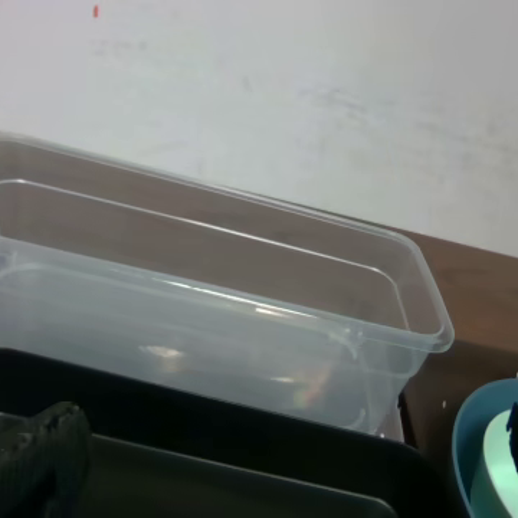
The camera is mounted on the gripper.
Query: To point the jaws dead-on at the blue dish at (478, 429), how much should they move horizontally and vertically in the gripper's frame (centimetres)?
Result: Right: 11.2 centimeters and down: 14.7 centimeters.
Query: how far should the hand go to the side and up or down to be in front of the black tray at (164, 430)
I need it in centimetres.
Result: Left: 7.4 centimeters and down: 12.9 centimeters.
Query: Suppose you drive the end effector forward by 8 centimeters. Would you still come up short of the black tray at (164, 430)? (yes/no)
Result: Yes.
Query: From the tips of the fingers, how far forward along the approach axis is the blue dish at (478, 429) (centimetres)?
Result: Around 14.0 centimeters.
